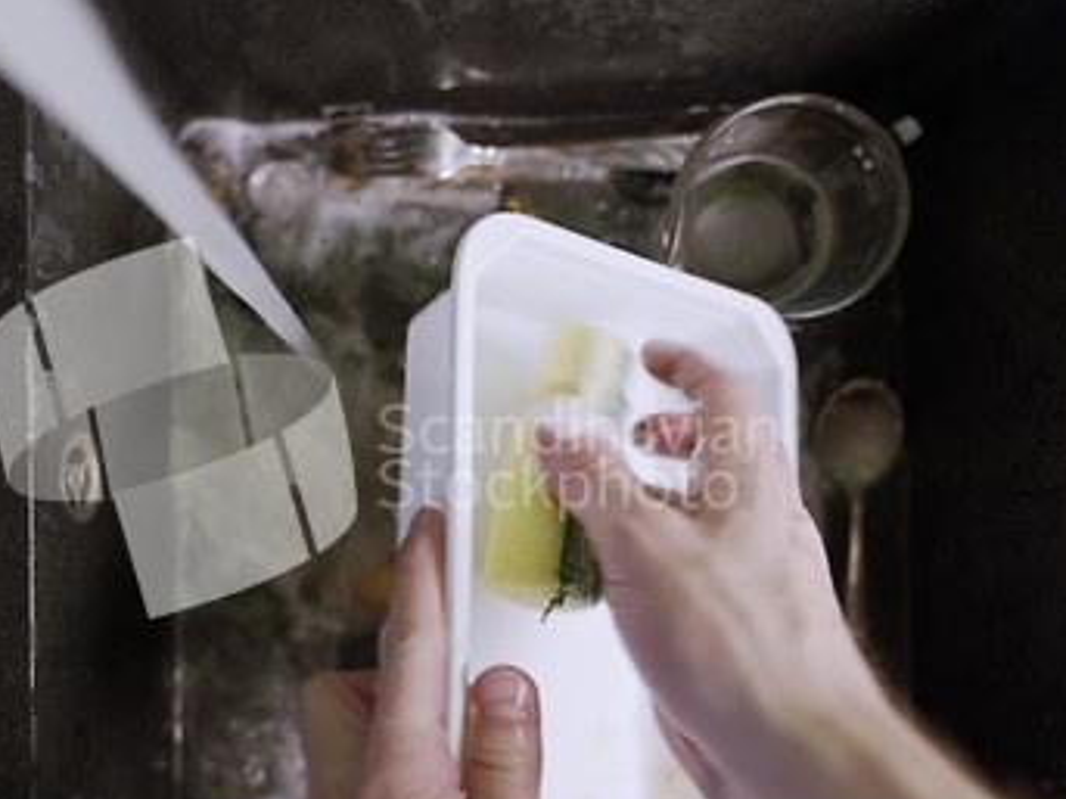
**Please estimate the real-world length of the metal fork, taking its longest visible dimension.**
roughly 0.15 metres

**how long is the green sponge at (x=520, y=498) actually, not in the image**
roughly 0.11 metres

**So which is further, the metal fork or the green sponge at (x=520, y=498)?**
the metal fork

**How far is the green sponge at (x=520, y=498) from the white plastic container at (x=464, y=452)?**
roughly 0.04 metres

